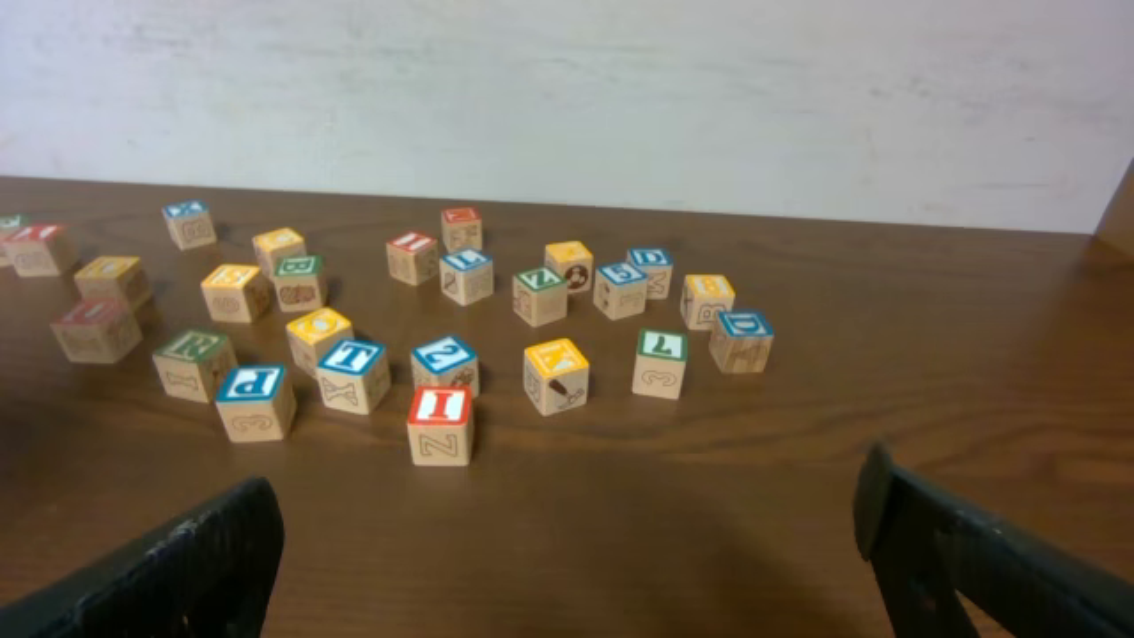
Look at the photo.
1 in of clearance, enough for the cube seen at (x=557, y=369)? no
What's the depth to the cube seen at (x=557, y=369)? The depth is 13.0 in.
